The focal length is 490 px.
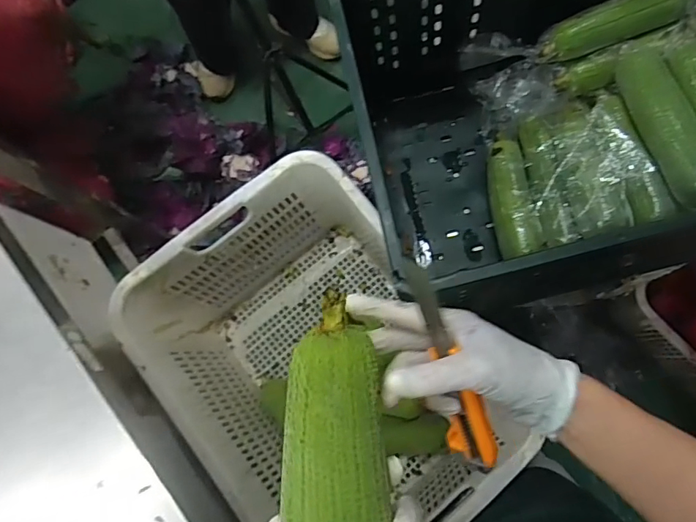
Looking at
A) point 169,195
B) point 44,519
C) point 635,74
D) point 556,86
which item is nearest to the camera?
point 44,519

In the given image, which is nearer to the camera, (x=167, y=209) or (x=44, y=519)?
(x=44, y=519)

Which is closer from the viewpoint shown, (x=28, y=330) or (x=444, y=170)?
(x=28, y=330)

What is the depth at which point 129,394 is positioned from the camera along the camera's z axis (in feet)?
2.43

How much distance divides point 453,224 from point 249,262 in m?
0.41

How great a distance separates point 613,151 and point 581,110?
0.11m

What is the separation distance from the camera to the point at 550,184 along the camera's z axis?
61.7cm

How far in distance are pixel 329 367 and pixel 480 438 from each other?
5.57 inches

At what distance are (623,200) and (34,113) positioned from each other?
3.312 feet

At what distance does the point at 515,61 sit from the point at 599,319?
602 millimetres

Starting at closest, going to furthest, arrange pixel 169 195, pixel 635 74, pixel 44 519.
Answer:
pixel 44 519 → pixel 635 74 → pixel 169 195

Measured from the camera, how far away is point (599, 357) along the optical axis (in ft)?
3.26

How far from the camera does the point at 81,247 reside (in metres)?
1.00

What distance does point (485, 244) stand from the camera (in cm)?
71.3

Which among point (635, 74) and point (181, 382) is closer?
point (635, 74)

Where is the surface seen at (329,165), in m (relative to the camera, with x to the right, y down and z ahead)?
(-0.023, -0.153, 0.774)

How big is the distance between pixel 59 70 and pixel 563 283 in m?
0.97

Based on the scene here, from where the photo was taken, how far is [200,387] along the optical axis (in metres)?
0.82

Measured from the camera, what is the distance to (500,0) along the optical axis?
589 mm

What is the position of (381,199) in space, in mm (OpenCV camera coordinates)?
(35, -59, 460)

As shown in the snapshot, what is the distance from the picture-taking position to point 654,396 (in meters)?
0.94

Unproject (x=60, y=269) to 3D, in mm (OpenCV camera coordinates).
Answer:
(-451, 11, 869)

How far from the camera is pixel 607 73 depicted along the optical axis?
608 millimetres
